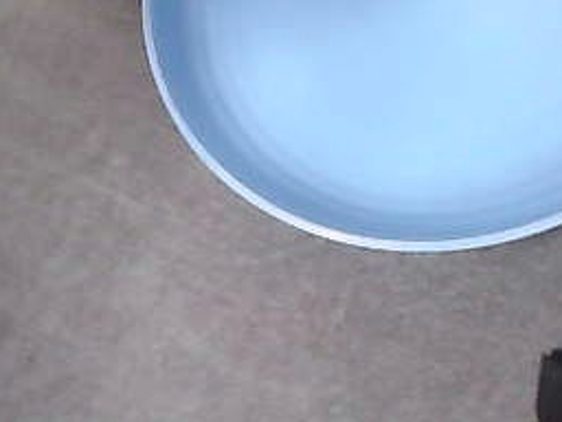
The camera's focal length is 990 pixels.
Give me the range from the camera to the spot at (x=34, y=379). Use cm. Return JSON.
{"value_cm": 34.7}
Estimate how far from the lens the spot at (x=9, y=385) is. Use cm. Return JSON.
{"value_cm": 34.9}
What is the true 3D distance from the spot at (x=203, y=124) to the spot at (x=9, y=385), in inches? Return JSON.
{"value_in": 4.5}
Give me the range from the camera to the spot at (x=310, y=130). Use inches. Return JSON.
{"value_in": 13.3}
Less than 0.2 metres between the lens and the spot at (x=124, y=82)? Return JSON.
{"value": false}
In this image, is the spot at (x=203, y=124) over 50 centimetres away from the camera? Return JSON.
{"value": false}
